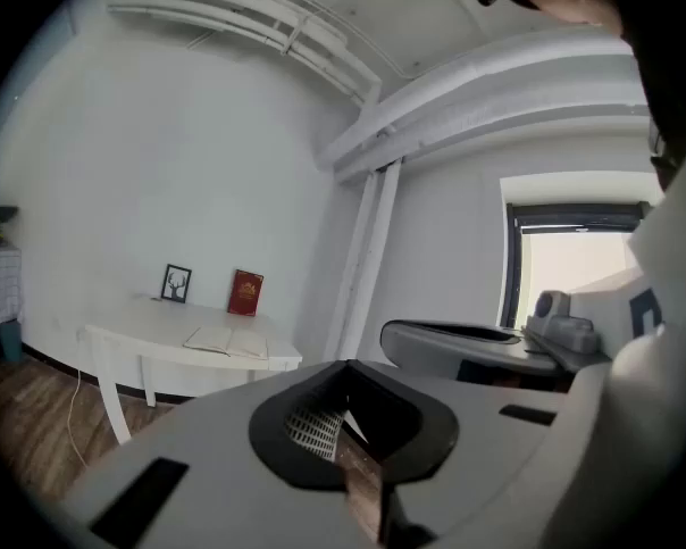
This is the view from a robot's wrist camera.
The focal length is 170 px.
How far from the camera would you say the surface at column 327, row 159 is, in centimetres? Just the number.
115
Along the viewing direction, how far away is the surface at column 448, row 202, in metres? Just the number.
0.87
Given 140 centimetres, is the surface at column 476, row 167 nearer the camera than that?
Yes
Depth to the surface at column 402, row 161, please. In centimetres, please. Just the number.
105
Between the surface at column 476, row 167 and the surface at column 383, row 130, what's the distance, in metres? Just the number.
0.65
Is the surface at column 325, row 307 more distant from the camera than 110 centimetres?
Yes
